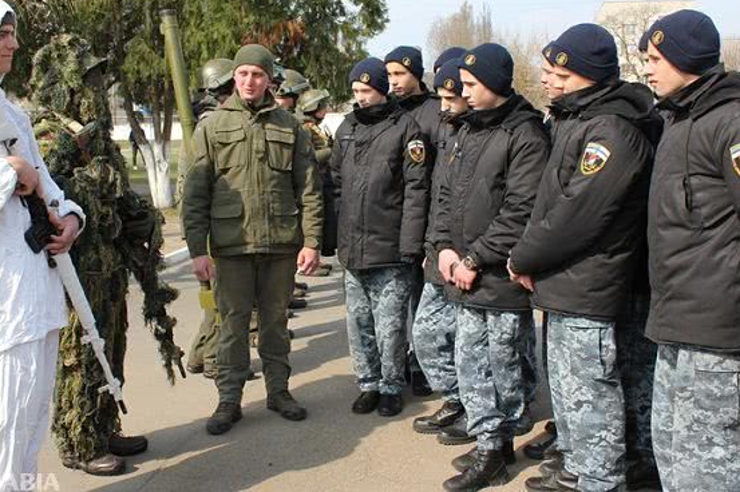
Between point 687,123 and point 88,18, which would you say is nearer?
point 687,123

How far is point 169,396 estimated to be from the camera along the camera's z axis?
16.6ft

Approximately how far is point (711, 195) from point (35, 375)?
2566mm

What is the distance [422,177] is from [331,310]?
335 centimetres

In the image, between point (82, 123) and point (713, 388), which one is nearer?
point (713, 388)

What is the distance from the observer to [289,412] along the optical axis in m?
4.66

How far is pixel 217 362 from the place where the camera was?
459cm

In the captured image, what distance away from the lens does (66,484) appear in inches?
148

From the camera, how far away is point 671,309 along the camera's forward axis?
2862 mm

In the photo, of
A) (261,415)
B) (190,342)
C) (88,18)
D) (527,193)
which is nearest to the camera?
(527,193)

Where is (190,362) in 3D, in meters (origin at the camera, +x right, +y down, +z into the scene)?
(-1.30, 0.85, 5.62)

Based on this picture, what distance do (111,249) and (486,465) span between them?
6.91ft

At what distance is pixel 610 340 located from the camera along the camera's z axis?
128 inches

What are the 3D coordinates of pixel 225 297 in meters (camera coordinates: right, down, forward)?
(-0.85, 0.30, 4.53)

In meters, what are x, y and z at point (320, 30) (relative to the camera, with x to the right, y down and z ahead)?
(-0.91, -3.94, 14.13)

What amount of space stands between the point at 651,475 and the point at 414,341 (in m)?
1.48

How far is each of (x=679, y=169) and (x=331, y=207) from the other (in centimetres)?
254

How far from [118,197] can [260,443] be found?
156 cm

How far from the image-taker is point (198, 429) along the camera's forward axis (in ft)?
14.8

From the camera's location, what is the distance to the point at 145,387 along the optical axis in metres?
5.24

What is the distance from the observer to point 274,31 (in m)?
13.9

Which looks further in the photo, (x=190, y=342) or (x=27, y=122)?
(x=190, y=342)

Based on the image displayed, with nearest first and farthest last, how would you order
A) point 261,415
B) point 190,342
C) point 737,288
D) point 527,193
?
point 737,288, point 527,193, point 261,415, point 190,342
